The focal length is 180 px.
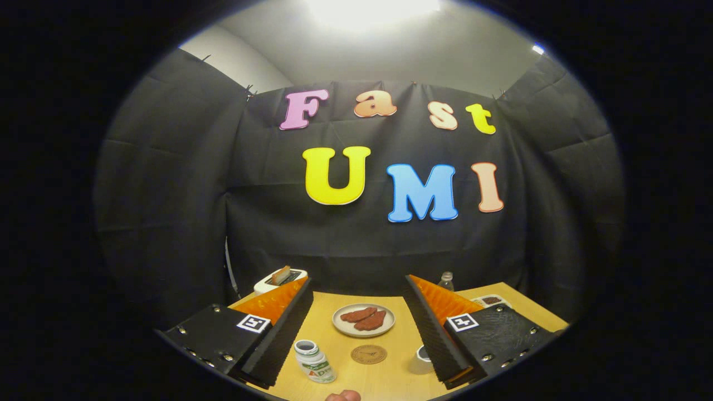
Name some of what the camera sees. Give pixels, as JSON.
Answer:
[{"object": "table", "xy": [384, 376]}]

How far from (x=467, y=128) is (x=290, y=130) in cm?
96.8

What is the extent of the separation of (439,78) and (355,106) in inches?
69.83

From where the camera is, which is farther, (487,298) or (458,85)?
(458,85)

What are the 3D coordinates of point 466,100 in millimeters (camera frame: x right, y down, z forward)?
(664, -782, 823)

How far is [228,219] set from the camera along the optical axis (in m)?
0.796

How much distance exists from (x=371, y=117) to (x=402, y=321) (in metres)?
1.016

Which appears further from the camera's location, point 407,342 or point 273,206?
point 273,206

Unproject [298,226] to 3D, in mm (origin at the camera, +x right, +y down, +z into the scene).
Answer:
(-291, 97, 793)

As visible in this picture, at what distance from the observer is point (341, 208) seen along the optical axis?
79.2cm

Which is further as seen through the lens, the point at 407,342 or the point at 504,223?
the point at 504,223

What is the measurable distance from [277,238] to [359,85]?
106.9cm

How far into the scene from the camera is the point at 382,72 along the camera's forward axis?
1.666 metres

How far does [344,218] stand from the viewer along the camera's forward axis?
78.9 centimetres

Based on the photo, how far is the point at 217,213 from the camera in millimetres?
735

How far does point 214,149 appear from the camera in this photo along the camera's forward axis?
2.231 ft

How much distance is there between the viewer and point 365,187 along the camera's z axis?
0.798 m

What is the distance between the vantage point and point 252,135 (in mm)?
825
